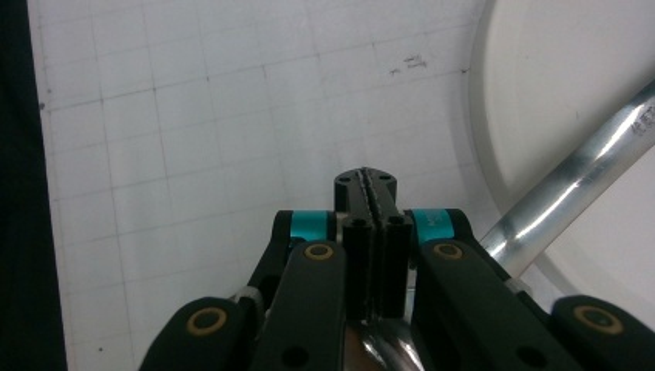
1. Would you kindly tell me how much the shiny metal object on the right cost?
I'm sorry, but its price can't be told from the photo.
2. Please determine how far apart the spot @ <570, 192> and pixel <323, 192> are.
9.0 cm
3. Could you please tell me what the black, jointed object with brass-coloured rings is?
It is a robotic gripper.
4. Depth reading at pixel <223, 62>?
14.4 cm
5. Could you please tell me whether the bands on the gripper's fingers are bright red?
No, they are teal.
